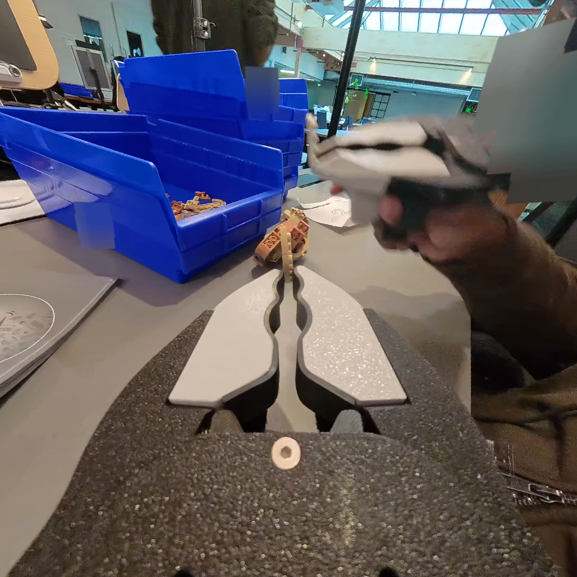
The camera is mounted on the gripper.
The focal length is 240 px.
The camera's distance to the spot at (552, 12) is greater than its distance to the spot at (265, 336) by 272 centimetres.
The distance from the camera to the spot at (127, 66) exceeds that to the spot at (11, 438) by 27 centimetres.
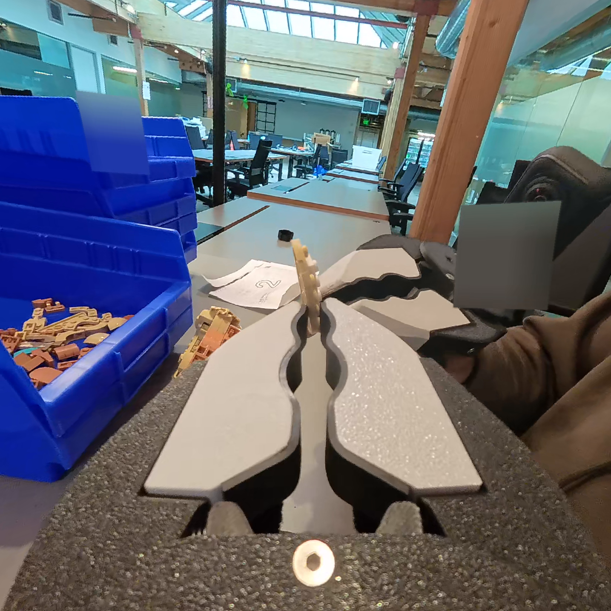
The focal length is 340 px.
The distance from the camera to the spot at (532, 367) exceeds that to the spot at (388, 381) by 25 centimetres.
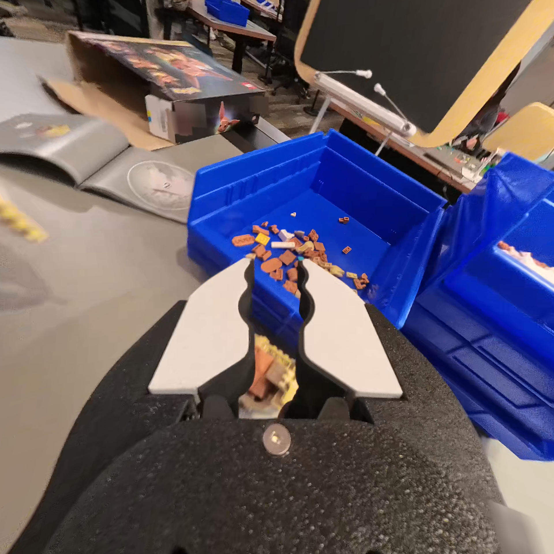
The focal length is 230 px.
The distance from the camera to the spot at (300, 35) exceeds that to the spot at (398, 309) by 24 centimetres.
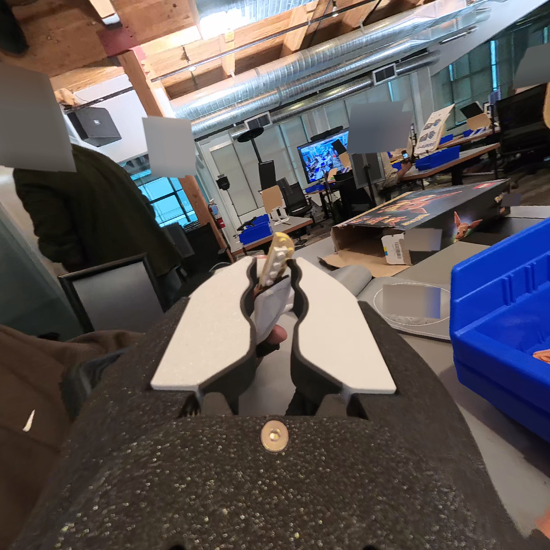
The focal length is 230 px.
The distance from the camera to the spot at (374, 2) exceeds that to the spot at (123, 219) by 275 centimetres.
